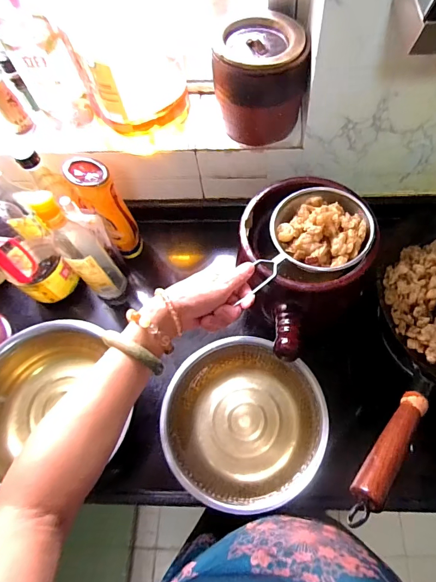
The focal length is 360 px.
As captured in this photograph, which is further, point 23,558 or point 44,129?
point 44,129

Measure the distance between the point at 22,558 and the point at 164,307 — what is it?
236mm

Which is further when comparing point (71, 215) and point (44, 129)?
point (44, 129)

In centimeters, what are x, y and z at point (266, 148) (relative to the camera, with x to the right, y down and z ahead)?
(8.7, -25.2, 63.5)

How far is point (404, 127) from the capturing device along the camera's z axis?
0.57 m

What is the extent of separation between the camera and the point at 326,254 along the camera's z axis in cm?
48.7

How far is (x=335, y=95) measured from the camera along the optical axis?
525 mm

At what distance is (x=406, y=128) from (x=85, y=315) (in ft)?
2.48

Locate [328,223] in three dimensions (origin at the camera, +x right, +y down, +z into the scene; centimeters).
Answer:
(15.0, -9.1, 47.8)

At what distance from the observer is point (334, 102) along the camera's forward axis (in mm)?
538

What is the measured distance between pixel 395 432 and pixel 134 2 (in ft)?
2.40

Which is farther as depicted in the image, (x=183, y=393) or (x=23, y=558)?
(x=183, y=393)

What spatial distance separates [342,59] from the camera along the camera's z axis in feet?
1.56

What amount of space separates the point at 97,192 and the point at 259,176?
291mm

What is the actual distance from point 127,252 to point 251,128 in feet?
1.09

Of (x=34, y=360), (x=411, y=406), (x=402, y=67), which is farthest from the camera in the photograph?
(x=34, y=360)

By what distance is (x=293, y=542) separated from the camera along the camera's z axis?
33.3 cm

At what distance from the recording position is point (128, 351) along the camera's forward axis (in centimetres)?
37.7

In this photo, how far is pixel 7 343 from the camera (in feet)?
2.03

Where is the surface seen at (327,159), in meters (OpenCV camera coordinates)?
(0.197, -0.236, 0.635)

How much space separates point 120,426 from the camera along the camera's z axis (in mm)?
383

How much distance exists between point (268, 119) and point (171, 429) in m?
0.52

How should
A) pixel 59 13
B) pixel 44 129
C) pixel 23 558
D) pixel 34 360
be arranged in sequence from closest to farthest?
pixel 23 558 → pixel 59 13 → pixel 34 360 → pixel 44 129
